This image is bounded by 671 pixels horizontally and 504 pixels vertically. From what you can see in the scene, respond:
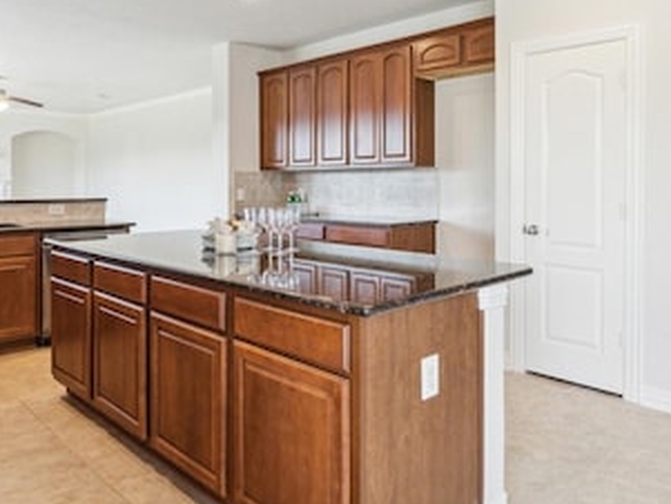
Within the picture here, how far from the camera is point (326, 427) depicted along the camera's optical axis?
5.74ft

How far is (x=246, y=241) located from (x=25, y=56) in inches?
208

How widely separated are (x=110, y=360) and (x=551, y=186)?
2.58 meters

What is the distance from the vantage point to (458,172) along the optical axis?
16.0ft

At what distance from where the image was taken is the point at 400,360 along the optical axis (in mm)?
1735

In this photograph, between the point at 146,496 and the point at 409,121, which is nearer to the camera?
the point at 146,496

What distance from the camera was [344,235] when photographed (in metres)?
4.98

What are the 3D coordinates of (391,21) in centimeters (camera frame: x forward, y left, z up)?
(509, -52, 212)

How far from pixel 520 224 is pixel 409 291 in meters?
2.07

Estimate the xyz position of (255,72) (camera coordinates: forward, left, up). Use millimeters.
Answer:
(5961, 834, 1905)

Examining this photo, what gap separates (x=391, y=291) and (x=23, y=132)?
36.1 ft

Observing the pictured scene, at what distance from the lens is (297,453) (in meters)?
1.87

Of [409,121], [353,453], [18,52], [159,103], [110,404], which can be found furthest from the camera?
[159,103]

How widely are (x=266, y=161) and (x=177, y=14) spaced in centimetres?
173

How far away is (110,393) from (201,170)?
6.16 metres

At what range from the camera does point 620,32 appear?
3037 millimetres

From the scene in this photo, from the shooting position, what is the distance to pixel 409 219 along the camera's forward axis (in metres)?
5.15

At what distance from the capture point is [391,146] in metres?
4.80

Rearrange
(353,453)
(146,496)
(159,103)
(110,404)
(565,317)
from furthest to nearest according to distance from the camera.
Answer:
1. (159,103)
2. (565,317)
3. (110,404)
4. (146,496)
5. (353,453)

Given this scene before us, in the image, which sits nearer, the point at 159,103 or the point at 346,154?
the point at 346,154

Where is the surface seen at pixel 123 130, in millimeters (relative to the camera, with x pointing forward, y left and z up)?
(10426, 3788, 2236)

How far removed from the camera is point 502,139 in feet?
11.8
